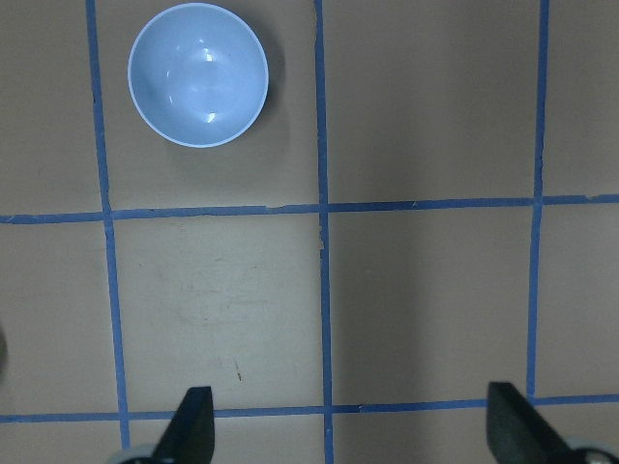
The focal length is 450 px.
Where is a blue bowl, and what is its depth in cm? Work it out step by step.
Pixel: (198, 70)
Edges: (128, 75), (267, 75)
Apparent size = 267 - 128 = 139 px
True size: about 13.4 cm
Depth = focal length * true size / apparent size = 450 * 13.4 / 139 = 43.4 cm
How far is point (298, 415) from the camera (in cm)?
53.3
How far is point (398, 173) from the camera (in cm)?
50.0
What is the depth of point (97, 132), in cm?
49.1
